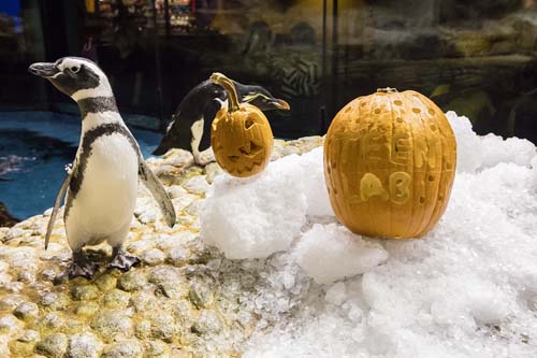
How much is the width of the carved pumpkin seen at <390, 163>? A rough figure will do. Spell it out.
Thirty-two centimetres

